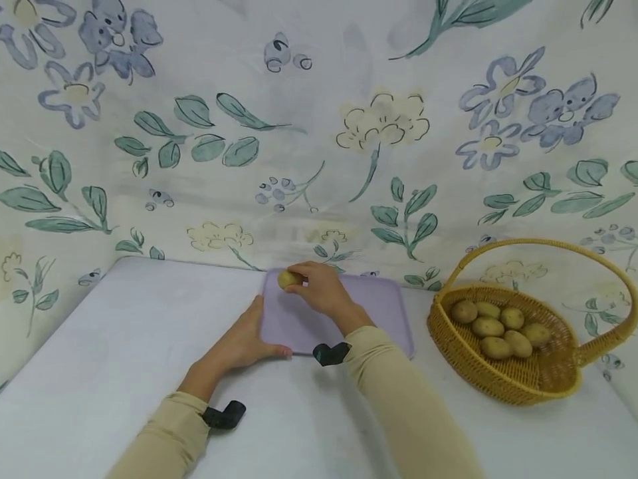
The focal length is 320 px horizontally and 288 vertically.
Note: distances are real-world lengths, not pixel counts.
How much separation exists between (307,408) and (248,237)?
0.347 metres

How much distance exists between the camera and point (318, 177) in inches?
20.74

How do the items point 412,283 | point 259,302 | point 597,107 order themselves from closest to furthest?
point 597,107 → point 259,302 → point 412,283

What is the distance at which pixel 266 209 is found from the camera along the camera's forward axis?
578 mm

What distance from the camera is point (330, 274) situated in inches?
20.91

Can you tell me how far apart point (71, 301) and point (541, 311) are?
89.6cm

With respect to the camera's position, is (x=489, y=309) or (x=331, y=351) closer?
(x=331, y=351)

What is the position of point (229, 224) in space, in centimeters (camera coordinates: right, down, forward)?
(-17.1, -3.1, 61.6)

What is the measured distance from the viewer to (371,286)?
743 mm

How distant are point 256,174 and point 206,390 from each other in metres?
0.361

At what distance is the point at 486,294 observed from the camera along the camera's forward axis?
0.652 metres

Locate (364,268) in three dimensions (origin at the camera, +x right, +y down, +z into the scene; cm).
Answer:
(9.9, 7.0, 69.0)

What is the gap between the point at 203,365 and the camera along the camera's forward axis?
45.1cm

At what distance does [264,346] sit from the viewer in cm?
51.2

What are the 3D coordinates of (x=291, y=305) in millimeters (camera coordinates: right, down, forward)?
(-55, 145, 631)

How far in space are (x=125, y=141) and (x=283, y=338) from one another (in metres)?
0.445

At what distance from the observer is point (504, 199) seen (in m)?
0.528

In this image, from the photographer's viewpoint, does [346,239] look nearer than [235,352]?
No

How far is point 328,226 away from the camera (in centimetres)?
60.7

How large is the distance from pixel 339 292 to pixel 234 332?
0.181 m

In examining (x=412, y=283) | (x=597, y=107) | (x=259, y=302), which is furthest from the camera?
(x=412, y=283)

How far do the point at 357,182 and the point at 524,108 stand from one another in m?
0.262

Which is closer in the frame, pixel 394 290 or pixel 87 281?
pixel 87 281
